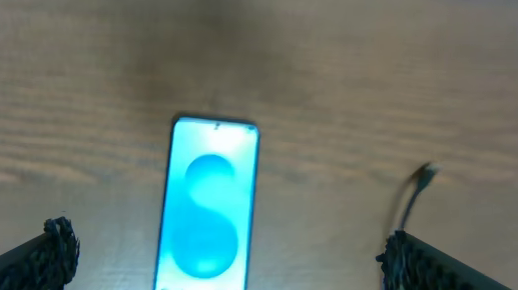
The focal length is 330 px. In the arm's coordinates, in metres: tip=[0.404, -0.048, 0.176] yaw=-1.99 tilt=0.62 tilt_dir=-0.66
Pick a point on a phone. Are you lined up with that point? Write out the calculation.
Phone: at (210, 181)
Spot straight below the gripper: (193, 207)
Error right in the picture ≈ 0.015 m
Error up in the picture ≈ 0.021 m
Picture right, in the arm's axes = (cos(yaw), sin(yaw)) = (cos(-1.99), sin(-1.99)) = (-0.407, -0.913)
Picture up, in the arm's axes = (-sin(yaw), cos(yaw)) = (0.913, -0.407)
Move = error right * picture right + error up * picture up = 0.015 * (-0.407, -0.913) + 0.021 * (0.913, -0.407) = (0.013, -0.022) m
New position = tip + move = (0.404, -0.048) + (0.013, -0.022) = (0.417, -0.070) m
Distance to move = sqrt(0.013^2 + (-0.022)^2) = 0.026 m
Lined up (within 0.02 m)? 0.026 >= 0.02, so no
